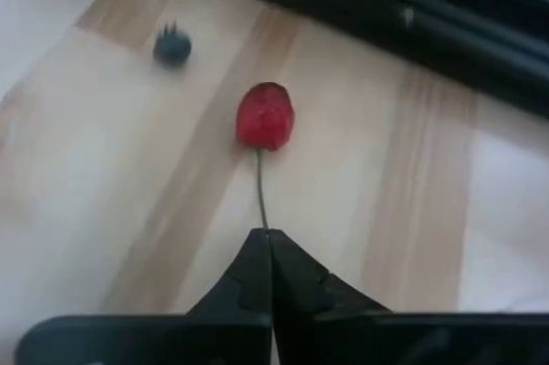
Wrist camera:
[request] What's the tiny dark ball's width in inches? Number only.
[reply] 0.5
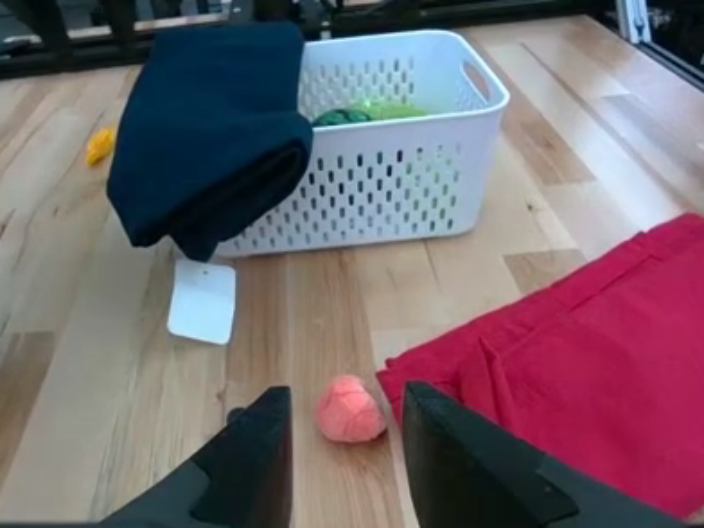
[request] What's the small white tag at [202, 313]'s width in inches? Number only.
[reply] 1.4
